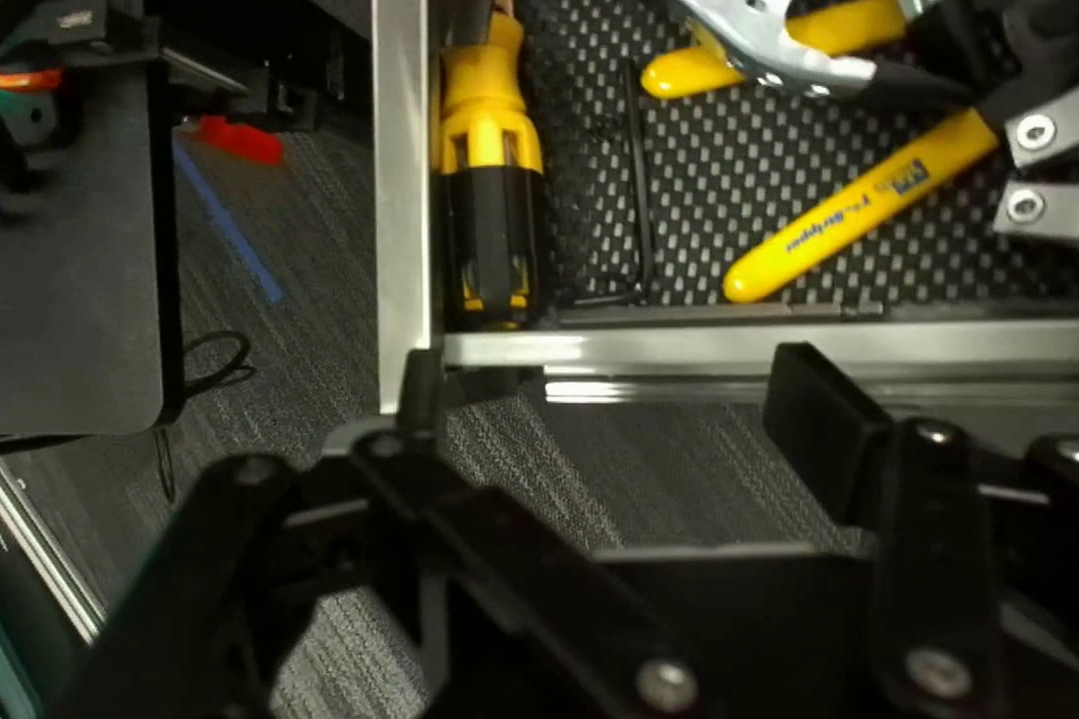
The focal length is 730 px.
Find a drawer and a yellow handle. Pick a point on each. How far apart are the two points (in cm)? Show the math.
Drawer: pixel (728, 349), depth ~ 20.9 cm
Yellow handle: pixel (863, 210), depth ~ 22.4 cm
Offset in the image plane ~ 6.2 cm
Depth offset = 22.4 - 20.9 = 1.5 cm
Total distance = sqrt(offset in the image plane**2 + depth offset**2) = sqrt(6.2**2 + 1.5**2) = 6.4 cm
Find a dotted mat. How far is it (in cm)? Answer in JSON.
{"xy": [697, 210], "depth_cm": 24.8}
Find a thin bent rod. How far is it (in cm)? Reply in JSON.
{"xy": [641, 210], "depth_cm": 25.2}
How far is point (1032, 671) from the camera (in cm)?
7.3
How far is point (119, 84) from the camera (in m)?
0.338
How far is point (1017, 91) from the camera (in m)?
0.190
